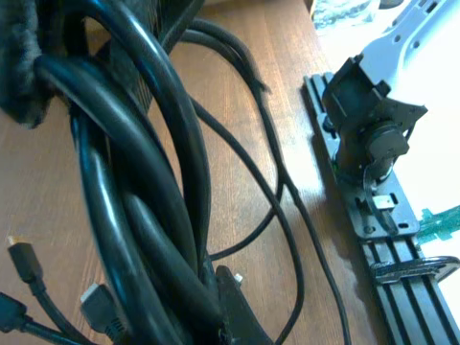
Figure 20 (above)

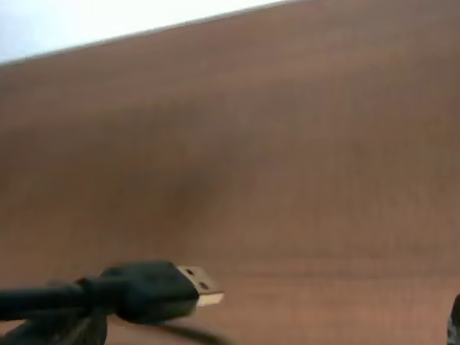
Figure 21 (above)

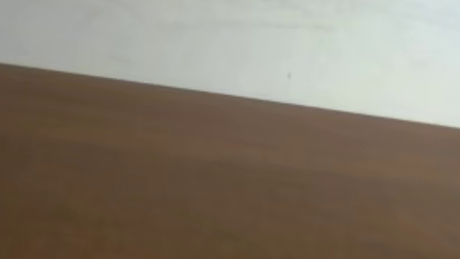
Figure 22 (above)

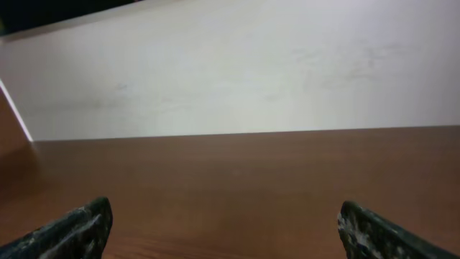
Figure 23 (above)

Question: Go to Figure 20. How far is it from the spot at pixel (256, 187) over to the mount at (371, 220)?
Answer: approximately 153 mm

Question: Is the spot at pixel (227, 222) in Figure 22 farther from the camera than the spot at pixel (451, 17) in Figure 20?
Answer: yes

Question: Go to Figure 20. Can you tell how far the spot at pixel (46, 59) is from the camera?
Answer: approximately 66 mm

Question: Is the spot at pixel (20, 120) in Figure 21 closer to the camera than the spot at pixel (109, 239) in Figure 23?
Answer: no

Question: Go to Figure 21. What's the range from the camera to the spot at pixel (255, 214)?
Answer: approximately 461 mm

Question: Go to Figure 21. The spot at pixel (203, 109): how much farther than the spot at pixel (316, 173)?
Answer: approximately 107 mm

